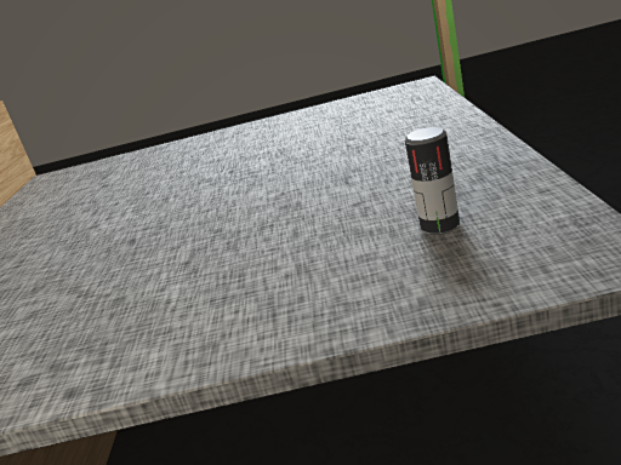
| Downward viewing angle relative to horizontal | 24 deg |
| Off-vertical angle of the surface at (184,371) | 90 deg |
